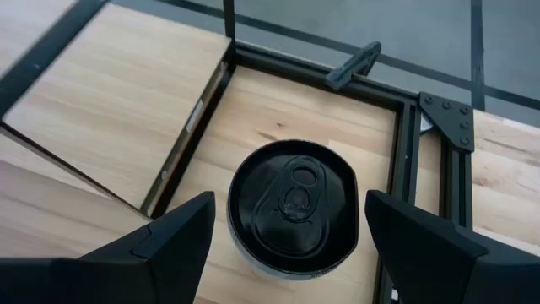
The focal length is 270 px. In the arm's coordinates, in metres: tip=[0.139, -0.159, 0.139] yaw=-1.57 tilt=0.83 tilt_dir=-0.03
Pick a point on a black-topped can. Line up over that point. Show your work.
Black-topped can: pixel (294, 207)
Spot straight below the gripper: (293, 199)
Error right in the image ≈ 0.000 m
Error up in the image ≈ -0.003 m
Image right, in the arm's axes = (cos(yaw), sin(yaw)) = (cos(-1.57), sin(-1.57)) = (0.001, -1.000)
Image up, in the arm's axes = (-sin(yaw), cos(yaw)) = (1.000, 0.001)
Move = error right × image right + error up × image up = 0.000 × (0.001, -1.000) + (-0.003) × (1.000, 0.001) = (-0.003, 0.000) m
New position = tip + move = (0.139, -0.159) + (-0.003, 0.000) = (0.136, -0.159) m
Length of the move = √((-0.003)² + 0.000²) = 0.003 m
Lined up before moving (within 0.02 m)? 0.003 < 0.02, so yes
